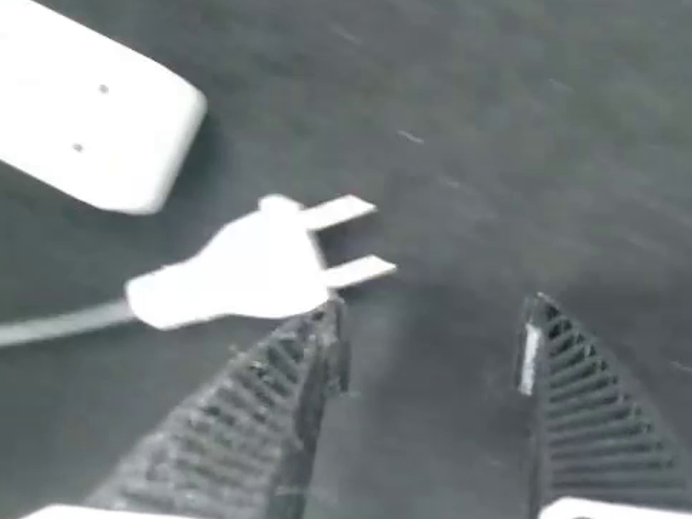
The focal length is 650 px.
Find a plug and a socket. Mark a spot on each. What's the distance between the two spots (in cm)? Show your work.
Plug: at (257, 271), depth ≈ 13.7 cm
Socket: at (70, 116), depth ≈ 12.7 cm
Offset across the image ≈ 4.6 cm
Depth offset = 13.7 - 12.7 = 1.0 cm
Total distance = sqrt(offset across the image^2 + depth offset^2) = sqrt(4.6^2 + 1.0^2) = 4.7 cm
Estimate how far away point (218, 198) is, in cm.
14.3
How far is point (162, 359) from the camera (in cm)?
14.4
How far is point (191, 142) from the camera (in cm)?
14.2
